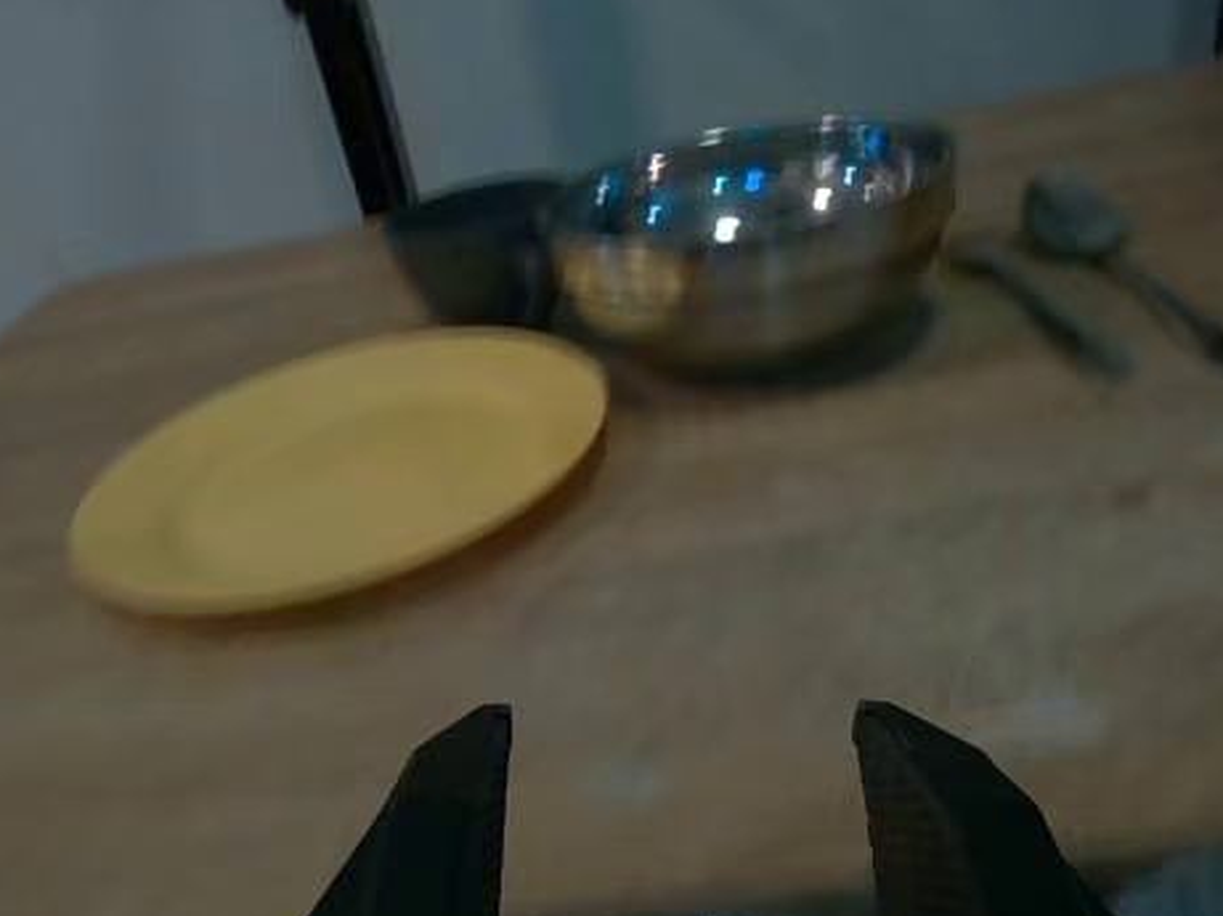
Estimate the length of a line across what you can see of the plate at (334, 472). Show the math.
Real size ≈ 21.2 cm
Opposite edges: (69, 561), (602, 383)
Apparent size = √((602 − 69)² + (561 − 383)²) = 562 px
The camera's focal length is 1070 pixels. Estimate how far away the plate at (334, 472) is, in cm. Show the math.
Depth = focal length × real size ÷ apparent size = 1070 × 21.2 ÷ 562 = 40.4 cm
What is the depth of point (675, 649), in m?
0.307
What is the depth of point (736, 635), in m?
0.305
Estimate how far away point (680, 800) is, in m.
0.263
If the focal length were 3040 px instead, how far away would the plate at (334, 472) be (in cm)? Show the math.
Depth = focal length × real size ÷ apparent size = 3040 × 21.2 ÷ 562 = 114.7 cm
